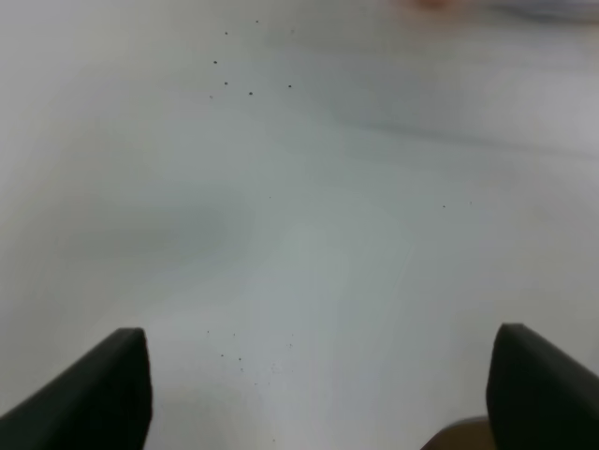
pixel (491, 317) camera depth: 41 cm
line length pixel (347, 363) to pixel (284, 221): 11 cm
pixel (295, 76)-pixel (347, 363) closer to camera: pixel (347, 363)
Euclidean distance pixel (295, 76) to pixel (578, 180): 24 cm
